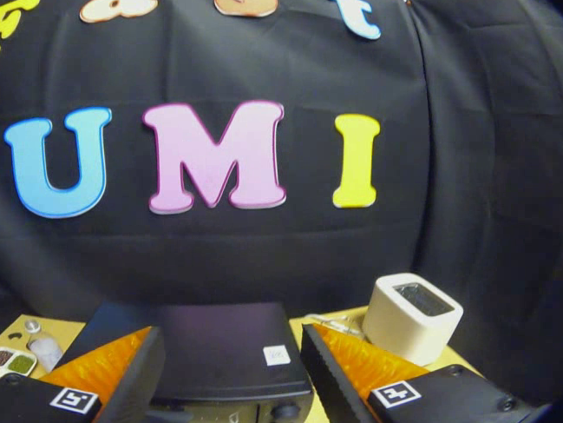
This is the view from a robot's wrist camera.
the cloth wall seen at (x=203, y=255) depth from viewpoint - 29.7 inches
the boxy black toaster oven seen at (x=220, y=365) camera distance - 11.2 inches
the surface at (x=407, y=30) z-depth - 33.3 inches
dist the boxy black toaster oven seen at (x=220, y=365) to the cloth wall seen at (x=203, y=255) - 19.5 inches
nearer of the surface at (x=402, y=62) and the surface at (x=167, y=263) - the surface at (x=167, y=263)
